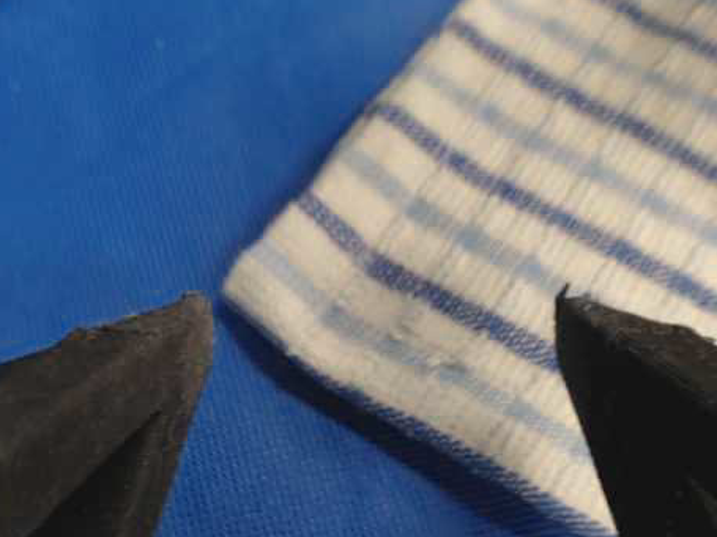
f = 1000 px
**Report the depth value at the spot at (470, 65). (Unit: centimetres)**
The depth is 21.6 centimetres.

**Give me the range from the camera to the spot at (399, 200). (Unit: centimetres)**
It's 19.8 centimetres away.

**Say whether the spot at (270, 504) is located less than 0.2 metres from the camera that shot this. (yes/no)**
yes

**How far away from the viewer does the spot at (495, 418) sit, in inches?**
It's 7.1 inches away.

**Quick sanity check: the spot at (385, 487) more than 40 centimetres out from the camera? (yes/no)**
no

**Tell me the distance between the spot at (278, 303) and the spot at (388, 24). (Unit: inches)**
Estimated: 2.9 inches.

